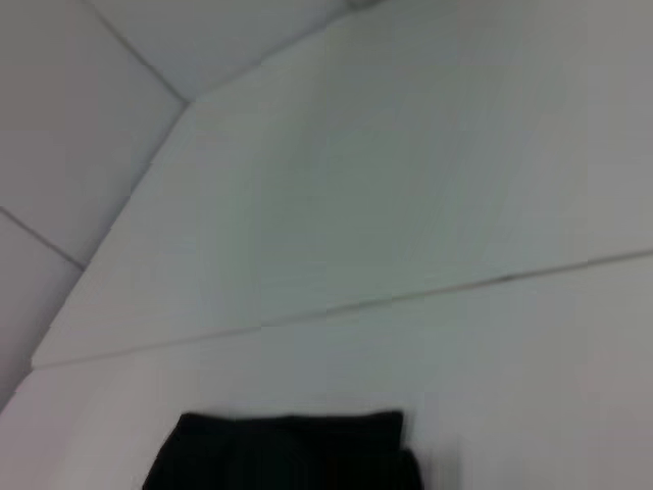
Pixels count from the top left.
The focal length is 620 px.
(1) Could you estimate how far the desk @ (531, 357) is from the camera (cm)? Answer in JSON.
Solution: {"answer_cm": 37.1}
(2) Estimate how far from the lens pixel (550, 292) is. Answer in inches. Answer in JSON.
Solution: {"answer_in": 15.5}
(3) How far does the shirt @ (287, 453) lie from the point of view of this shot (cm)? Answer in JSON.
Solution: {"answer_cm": 43.6}
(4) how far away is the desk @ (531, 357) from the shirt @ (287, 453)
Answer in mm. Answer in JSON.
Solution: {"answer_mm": 182}
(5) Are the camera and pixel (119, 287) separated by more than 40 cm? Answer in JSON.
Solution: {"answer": true}
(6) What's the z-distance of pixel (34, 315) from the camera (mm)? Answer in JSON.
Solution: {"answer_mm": 907}
